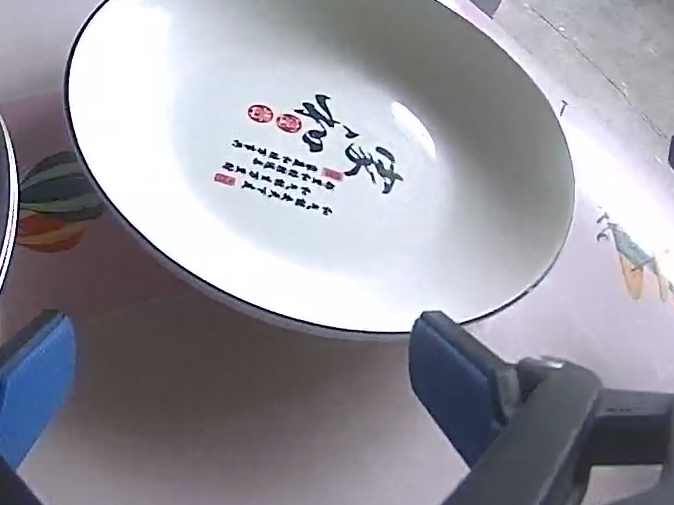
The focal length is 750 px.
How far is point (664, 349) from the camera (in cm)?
24.8
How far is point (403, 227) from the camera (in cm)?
26.7
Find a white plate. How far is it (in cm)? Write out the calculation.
Pixel: (315, 138)
Edges: (75, 43), (560, 245)
Apparent span = sqrt((560 - 75)**2 + (245 - 43)**2) = 525 px
True span ~ 18.2 cm
Distance = focal length * true span / apparent span = 750 * 18.2 / 525 = 26.0 cm
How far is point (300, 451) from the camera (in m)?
0.202
